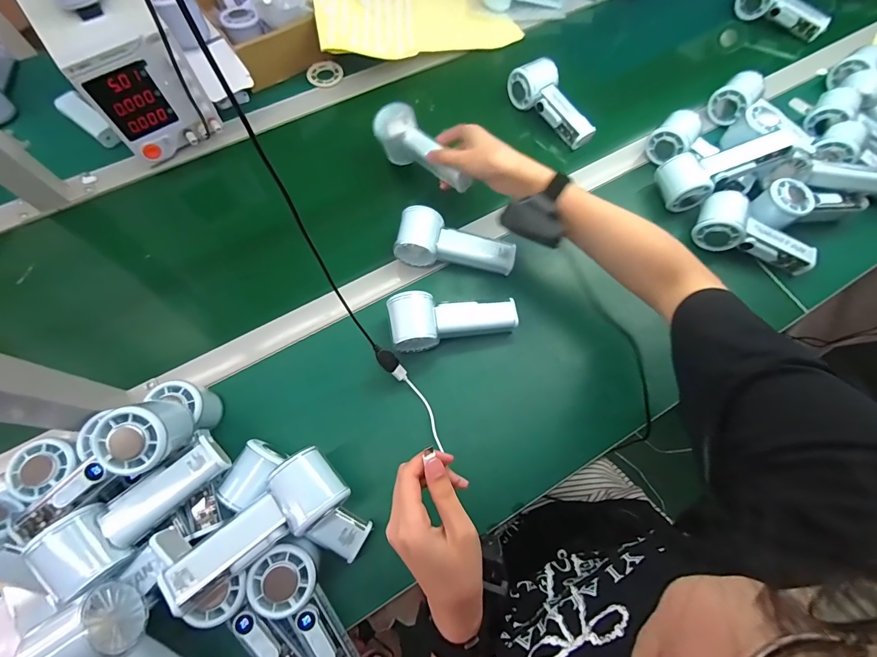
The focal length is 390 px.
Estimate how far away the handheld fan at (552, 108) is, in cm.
60.6
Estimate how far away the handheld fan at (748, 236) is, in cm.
52.0
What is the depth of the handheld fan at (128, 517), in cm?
34.8
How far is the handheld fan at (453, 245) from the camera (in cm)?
50.3
